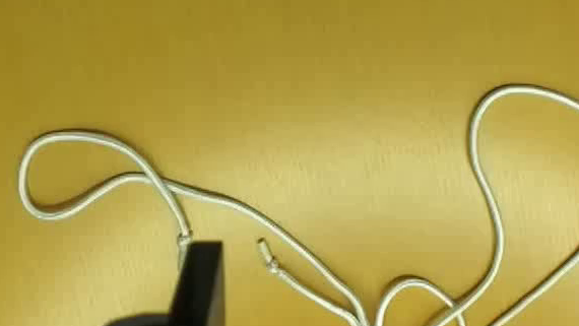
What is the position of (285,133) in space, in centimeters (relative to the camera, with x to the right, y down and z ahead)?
(-0.3, -2.3, 59.3)

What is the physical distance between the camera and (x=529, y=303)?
24.64 inches

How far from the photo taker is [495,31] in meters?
0.58

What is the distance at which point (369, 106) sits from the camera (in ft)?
1.94

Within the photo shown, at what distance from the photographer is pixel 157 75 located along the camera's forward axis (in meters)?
0.58

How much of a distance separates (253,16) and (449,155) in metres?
0.19

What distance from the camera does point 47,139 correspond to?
0.59 metres

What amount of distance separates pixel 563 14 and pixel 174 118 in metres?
0.31

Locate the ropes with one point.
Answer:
(499,226)

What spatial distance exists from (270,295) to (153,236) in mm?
109

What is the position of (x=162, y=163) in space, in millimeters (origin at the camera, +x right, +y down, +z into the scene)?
(-102, 0, 597)

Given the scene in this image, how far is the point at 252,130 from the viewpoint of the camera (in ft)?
1.95

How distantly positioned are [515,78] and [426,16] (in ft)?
0.28

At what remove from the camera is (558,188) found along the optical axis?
606 millimetres

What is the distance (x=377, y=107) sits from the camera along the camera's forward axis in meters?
0.59
